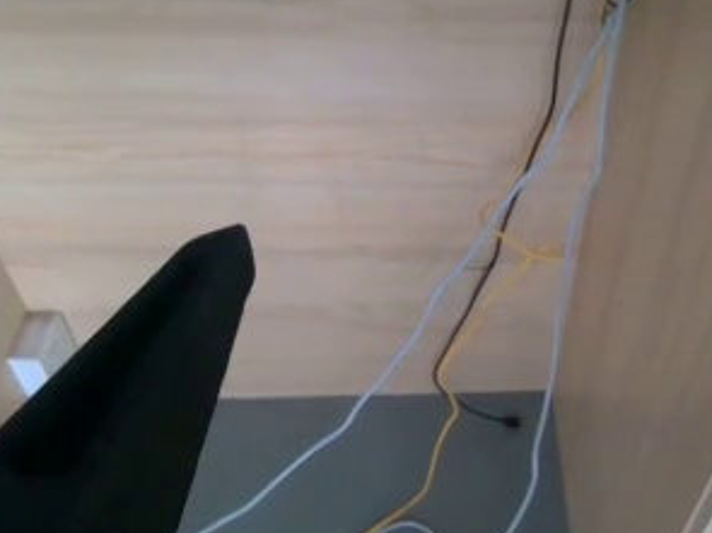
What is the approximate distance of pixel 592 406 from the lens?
101.1cm

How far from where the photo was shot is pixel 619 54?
2.756 feet

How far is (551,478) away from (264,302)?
0.513 metres

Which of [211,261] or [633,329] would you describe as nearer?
[211,261]

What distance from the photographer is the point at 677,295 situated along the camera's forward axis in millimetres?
672

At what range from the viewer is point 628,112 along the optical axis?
818mm

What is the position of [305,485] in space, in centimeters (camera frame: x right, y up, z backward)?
(-7.1, -33.9, -126.7)

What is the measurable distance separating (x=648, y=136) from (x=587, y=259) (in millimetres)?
289

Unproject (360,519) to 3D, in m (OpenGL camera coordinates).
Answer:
(0.013, -0.381, -1.221)

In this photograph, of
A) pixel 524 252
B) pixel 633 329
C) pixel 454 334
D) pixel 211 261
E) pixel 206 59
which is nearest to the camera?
pixel 211 261

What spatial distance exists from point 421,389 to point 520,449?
194 mm

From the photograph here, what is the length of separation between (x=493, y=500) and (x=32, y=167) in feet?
2.543

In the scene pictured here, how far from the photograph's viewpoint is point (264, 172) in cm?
104.4

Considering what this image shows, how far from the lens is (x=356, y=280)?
1167mm

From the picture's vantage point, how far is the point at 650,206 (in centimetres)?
74.6

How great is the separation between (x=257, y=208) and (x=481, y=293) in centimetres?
33.6

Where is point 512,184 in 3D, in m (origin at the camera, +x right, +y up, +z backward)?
(0.204, 0.105, -1.016)

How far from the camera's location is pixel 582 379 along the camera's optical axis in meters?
1.061

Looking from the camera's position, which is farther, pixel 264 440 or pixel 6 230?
pixel 264 440

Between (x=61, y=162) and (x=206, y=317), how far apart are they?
3.250ft

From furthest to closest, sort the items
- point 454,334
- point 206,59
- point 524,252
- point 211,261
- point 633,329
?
point 454,334
point 524,252
point 206,59
point 633,329
point 211,261

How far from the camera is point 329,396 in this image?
1366 millimetres

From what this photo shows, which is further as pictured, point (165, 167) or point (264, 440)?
point (264, 440)
